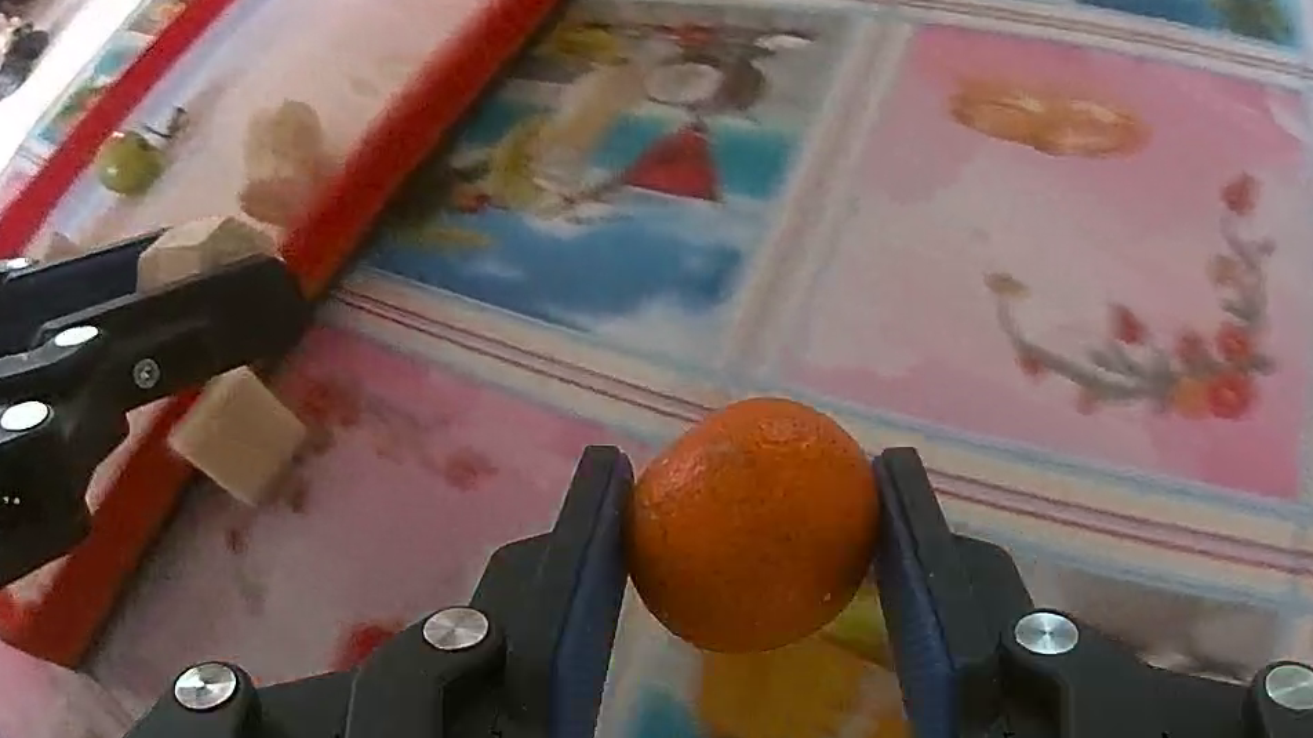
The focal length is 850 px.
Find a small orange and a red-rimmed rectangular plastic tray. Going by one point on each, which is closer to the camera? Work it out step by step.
Small orange: pixel (750, 527), depth: about 9.6 cm
Red-rimmed rectangular plastic tray: pixel (375, 17), depth: about 32.0 cm
Depths: 9.6 < 32.0
Closer: small orange
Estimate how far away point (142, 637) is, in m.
0.176
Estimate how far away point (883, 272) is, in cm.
20.3
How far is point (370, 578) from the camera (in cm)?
17.9
